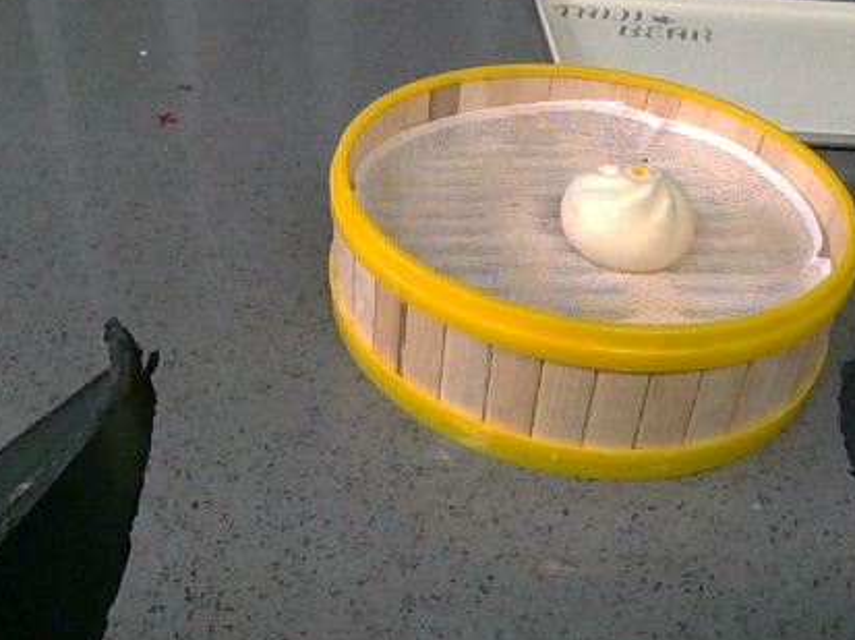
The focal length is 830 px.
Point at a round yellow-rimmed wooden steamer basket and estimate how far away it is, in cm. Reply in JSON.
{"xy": [582, 411], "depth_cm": 27.9}
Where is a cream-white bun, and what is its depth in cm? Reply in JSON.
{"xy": [628, 216], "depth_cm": 34.3}
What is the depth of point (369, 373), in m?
0.33
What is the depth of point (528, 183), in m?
0.41
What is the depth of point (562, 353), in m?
0.27
